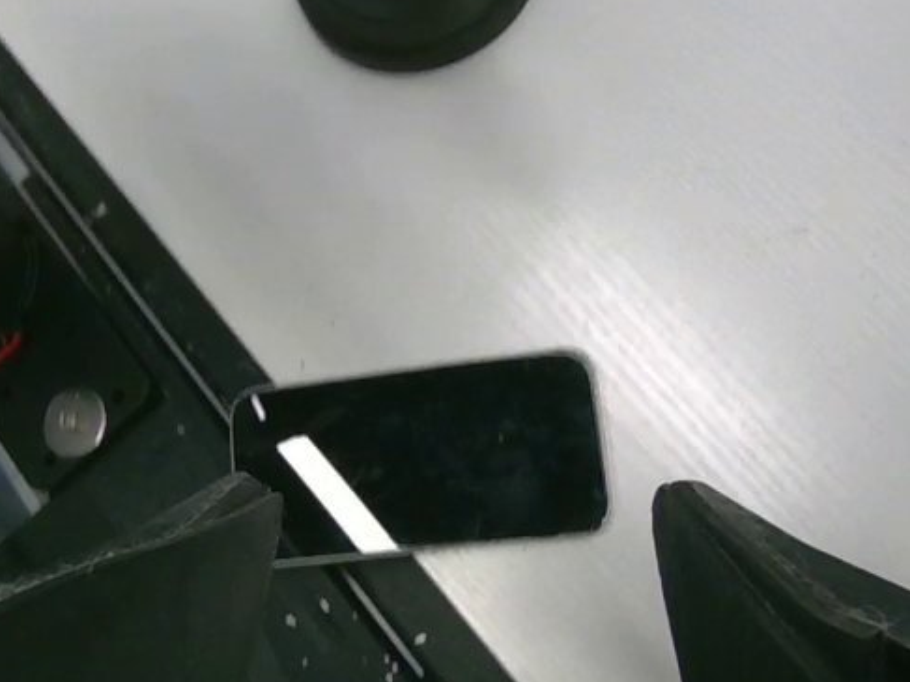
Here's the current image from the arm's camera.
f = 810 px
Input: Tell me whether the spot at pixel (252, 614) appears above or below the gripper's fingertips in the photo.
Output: below
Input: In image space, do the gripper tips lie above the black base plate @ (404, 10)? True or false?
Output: false
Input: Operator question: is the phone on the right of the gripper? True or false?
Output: false
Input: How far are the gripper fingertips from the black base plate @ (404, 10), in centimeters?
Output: 27.2 centimeters
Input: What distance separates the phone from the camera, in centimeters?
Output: 31.2 centimeters
